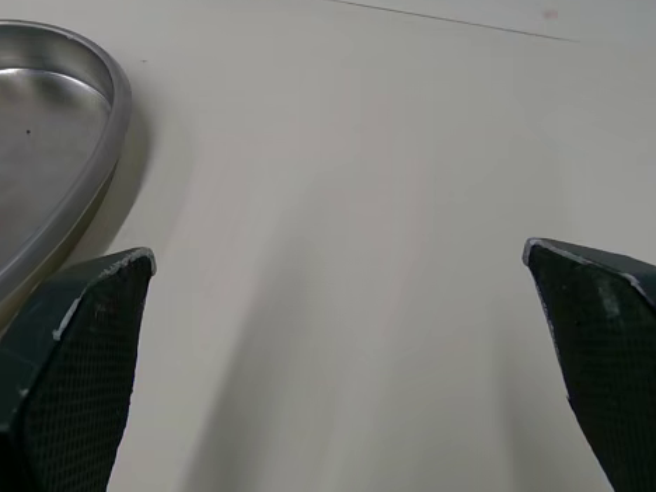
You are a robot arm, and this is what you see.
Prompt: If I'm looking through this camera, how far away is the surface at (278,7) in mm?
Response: about 282 mm

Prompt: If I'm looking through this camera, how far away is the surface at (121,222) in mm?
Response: about 183 mm

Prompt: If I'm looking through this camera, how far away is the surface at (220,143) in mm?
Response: about 209 mm

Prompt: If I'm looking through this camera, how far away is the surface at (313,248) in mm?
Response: about 181 mm

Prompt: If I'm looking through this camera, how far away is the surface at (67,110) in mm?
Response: about 216 mm

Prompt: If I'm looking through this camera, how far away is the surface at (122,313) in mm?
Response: about 84 mm

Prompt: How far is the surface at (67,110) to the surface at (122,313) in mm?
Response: about 166 mm

